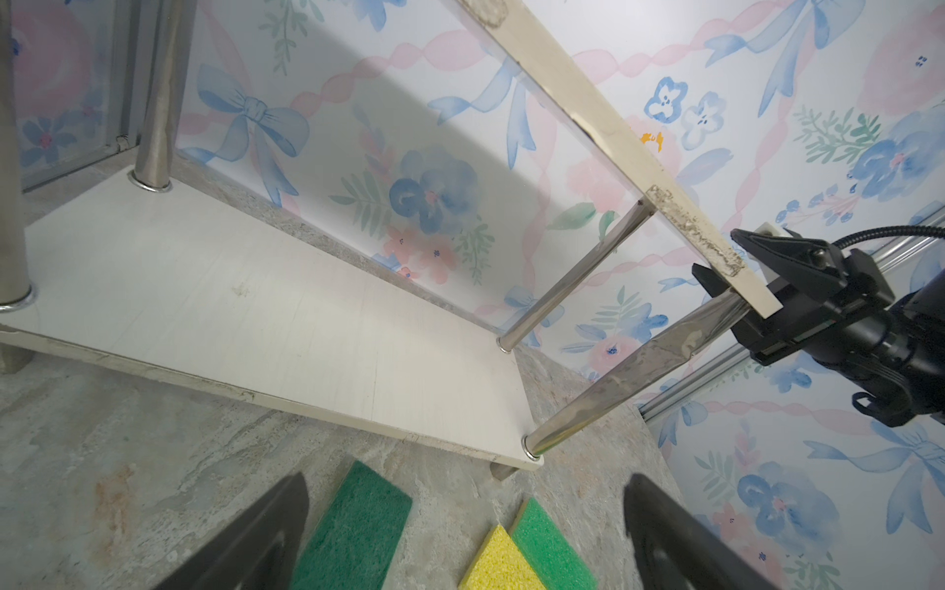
<question>Picture this frame reflected across its horizontal center line. On which side of the pale yellow sponge at (500, 570), right or left, does the green sponge at (346, 558) land?</question>
<answer>left</answer>
<question>Looking from the camera, where would a wedge on the green sponge at (346, 558) stop it from drifting sideways into the chrome leg at (172, 66), left or right?</question>
<answer>left</answer>
<question>If this photo were flipped upside down, would the chrome leg at (172, 66) appear below the green sponge at (346, 558)?</question>
<answer>yes</answer>
<question>In image pixels, stepping by dx = x of the pale yellow sponge at (500, 570) minus x of the chrome leg at (172, 66) moves you which way, right or left?</question>
<answer>right</answer>
